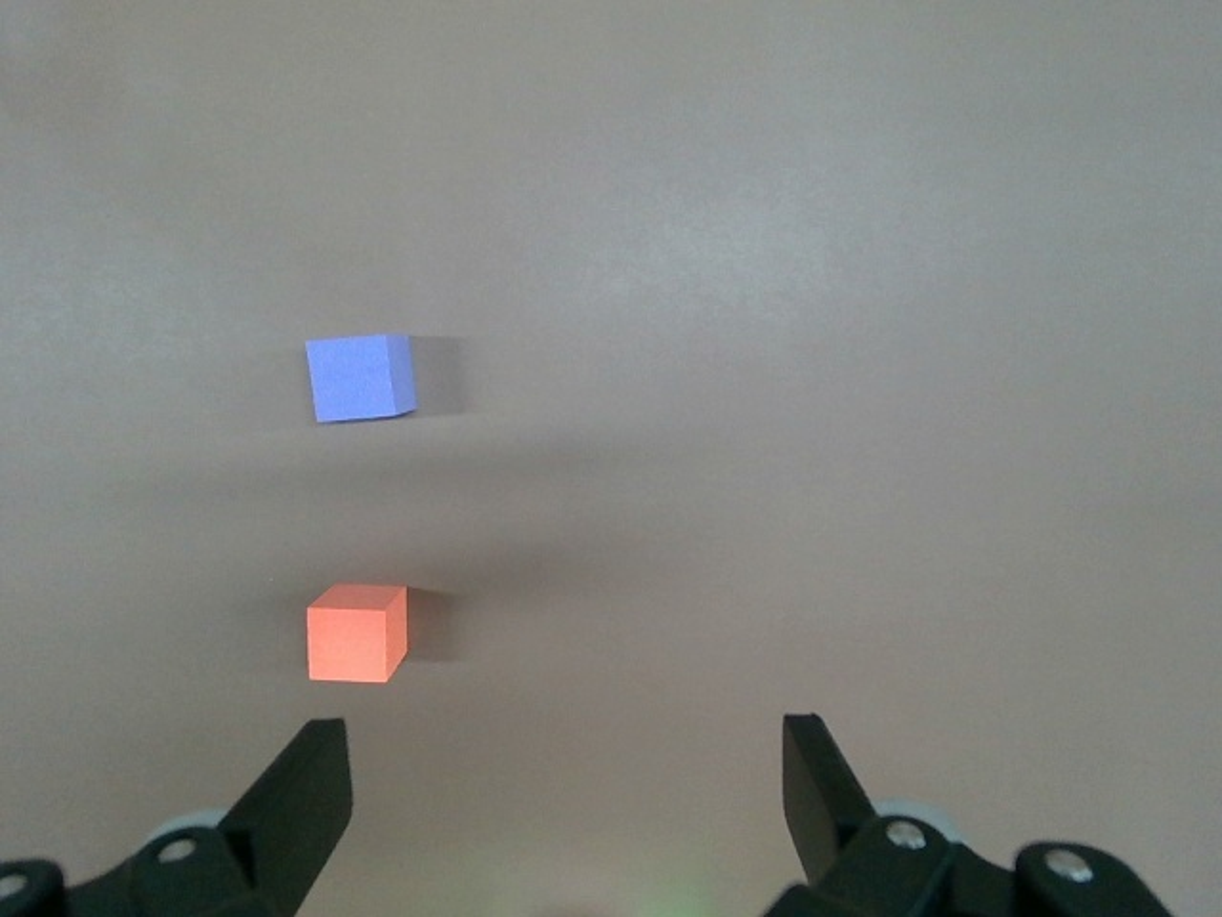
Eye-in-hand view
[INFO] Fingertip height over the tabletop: 44.7 cm.
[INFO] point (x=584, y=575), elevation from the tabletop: 0.0 cm.
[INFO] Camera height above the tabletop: 59.8 cm.
